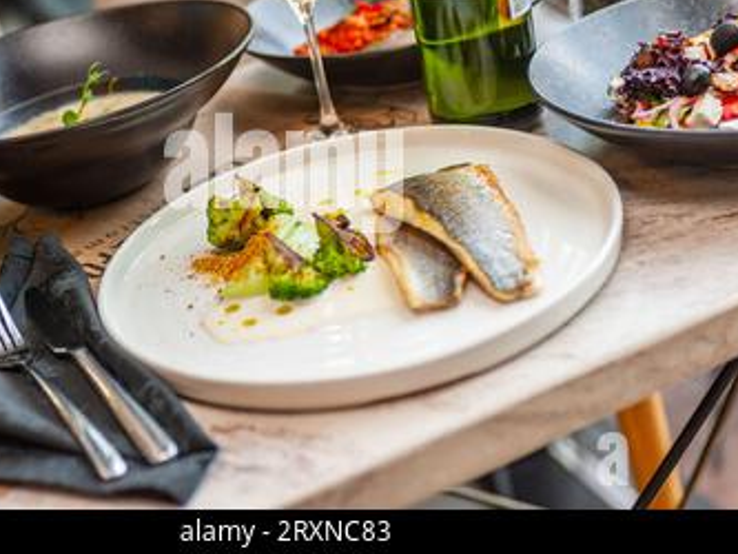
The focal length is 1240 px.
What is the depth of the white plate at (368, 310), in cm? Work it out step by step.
Edges: (102, 320), (625, 215)
True size parallel to the image plane: about 34.9 cm
Size in the image = sqrt((625 - 102)^2 + (320 - 215)^2) = 533 px
Distance from the camera = focal length * true size / size in the image = 1240 * 34.9 / 533 = 81.2 cm
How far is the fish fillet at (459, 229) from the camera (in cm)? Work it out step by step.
Edges: (387, 186), (534, 293)
True size parallel to the image plane: about 12.0 cm
Size in the image = sqrt((534 - 387)^2 + (293 - 186)^2) = 182 px
Distance from the camera = focal length * true size / size in the image = 1240 * 12.0 / 182 = 81.8 cm
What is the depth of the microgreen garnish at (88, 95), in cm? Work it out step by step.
Edges: (101, 65), (65, 126)
True size parallel to the image plane: about 7.2 cm
Size in the image = sqrt((101 - 65)^2 + (126 - 65)^2) = 71 px
Distance from the camera = focal length * true size / size in the image = 1240 * 7.2 / 71 = 125.7 cm
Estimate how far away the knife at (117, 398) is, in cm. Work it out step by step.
Edges: (27, 290), (174, 458)
True size parallel to the image plane: about 13.9 cm
Size in the image = sqrt((174 - 27)^2 + (458 - 290)^2) = 223 px
Distance from the camera = focal length * true size / size in the image = 1240 * 13.9 / 223 = 77.3 cm
